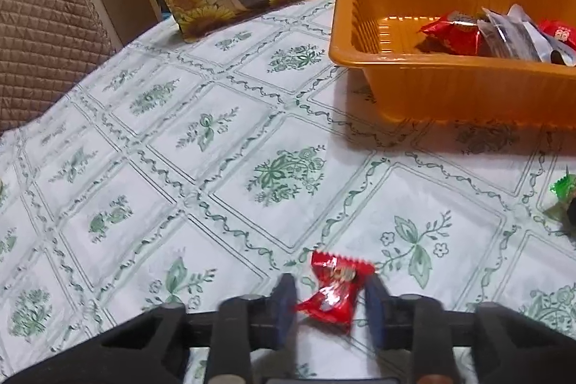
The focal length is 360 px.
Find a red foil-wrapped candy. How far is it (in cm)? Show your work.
Position in the image: (335, 290)
Endpoints: (320, 322), (345, 257)
Size in pixels = sqrt((345 - 320)^2 + (322 - 257)^2) = 70 px
Actual size ≈ 3.2 cm
Distance from the camera = focal length * actual size / size in pixels = 360 * 3.2 / 70 = 16.5 cm
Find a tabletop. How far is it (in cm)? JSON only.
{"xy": [265, 178], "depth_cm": 22.2}
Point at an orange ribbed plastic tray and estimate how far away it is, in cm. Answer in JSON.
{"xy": [494, 102], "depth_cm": 20.4}
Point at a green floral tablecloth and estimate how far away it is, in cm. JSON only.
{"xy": [226, 160], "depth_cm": 23.5}
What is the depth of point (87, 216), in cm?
22.1
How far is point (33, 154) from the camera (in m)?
0.278
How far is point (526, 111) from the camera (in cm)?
20.9
